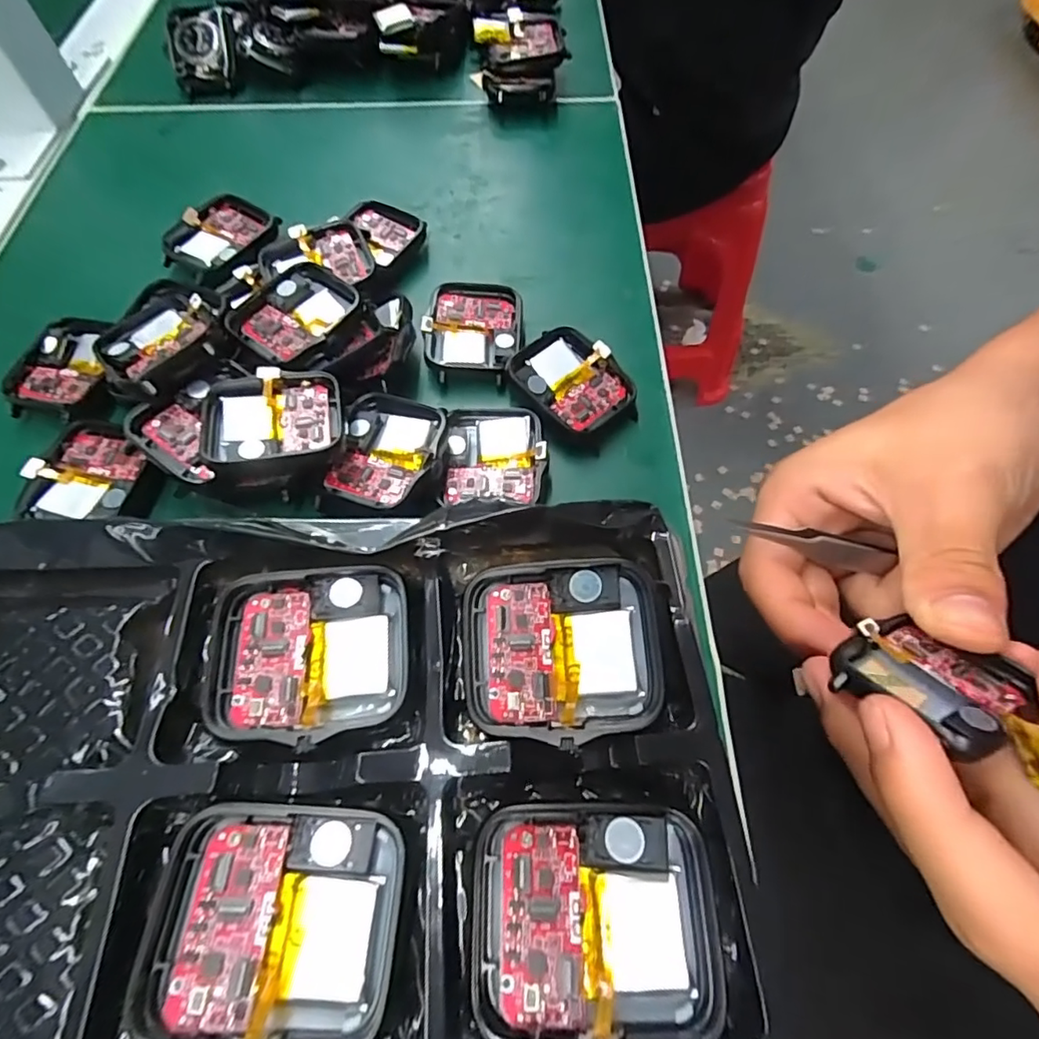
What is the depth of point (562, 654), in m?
0.117
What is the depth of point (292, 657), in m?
0.120
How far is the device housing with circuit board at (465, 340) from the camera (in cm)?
21.8
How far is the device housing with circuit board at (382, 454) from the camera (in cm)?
18.3
